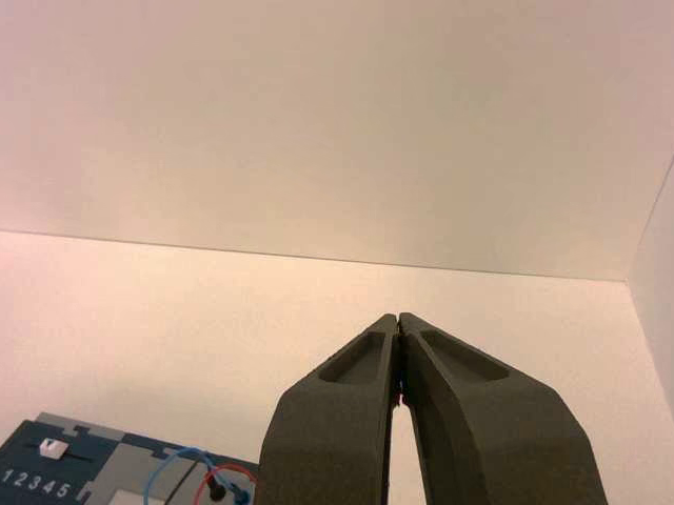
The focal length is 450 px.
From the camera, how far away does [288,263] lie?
75.1 centimetres

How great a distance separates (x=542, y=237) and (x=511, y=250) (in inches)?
1.97

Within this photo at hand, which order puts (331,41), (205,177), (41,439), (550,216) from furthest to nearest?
(205,177), (550,216), (331,41), (41,439)

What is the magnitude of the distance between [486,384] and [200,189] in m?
0.697

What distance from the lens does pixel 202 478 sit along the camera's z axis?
0.408 metres

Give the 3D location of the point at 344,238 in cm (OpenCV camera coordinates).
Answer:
(1.5, -2.3, 71.9)

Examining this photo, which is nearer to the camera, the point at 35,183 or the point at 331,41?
the point at 331,41

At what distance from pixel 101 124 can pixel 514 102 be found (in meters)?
0.590

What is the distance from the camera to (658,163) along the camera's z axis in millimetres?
530

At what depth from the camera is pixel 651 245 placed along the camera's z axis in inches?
22.56

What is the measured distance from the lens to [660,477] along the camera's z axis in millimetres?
439

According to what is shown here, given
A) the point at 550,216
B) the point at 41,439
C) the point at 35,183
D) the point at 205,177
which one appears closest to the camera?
the point at 41,439

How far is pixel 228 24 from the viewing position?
55.7 cm

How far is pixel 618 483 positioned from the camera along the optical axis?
17.32 inches

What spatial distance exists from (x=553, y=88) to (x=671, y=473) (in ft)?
1.459

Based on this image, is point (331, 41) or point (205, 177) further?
point (205, 177)

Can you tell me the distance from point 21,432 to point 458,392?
52.2 centimetres

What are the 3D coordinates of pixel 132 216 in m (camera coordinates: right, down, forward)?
(-0.347, -0.062, 0.796)

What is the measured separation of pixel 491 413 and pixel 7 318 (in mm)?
825

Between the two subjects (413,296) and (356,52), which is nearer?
(356,52)

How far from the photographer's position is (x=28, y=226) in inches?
34.45

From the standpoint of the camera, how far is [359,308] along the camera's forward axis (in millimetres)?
660

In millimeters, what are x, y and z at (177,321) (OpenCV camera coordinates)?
(-230, 101, 674)
